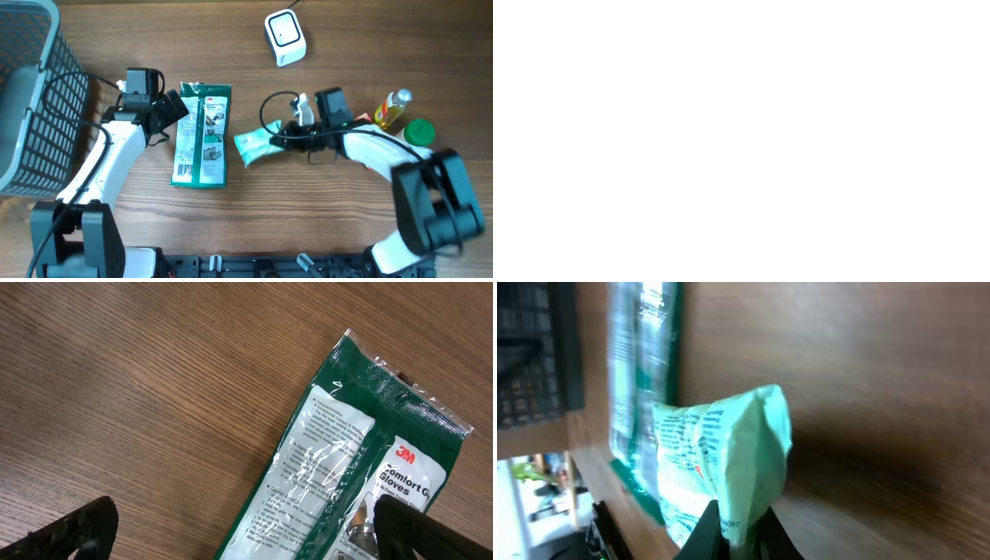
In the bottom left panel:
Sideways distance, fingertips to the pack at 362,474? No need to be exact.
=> right 0.08 m
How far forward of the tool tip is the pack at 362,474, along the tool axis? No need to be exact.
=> 0.07 m
